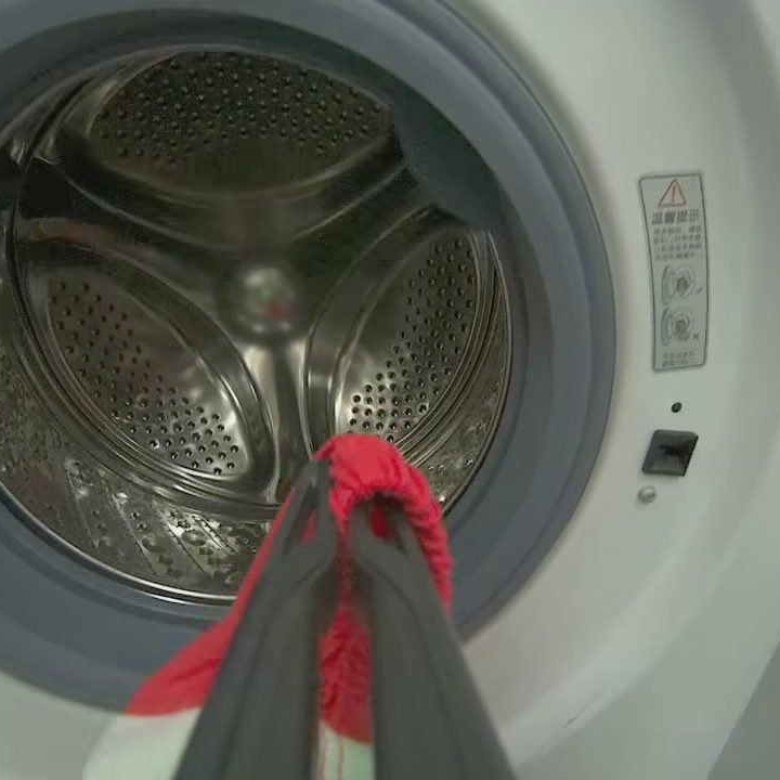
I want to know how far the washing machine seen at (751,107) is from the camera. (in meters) about 0.178 meters
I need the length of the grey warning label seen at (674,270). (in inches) about 3.1 inches
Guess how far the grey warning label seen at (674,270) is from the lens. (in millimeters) about 204 millimeters
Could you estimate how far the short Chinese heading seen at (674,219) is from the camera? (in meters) about 0.197 meters
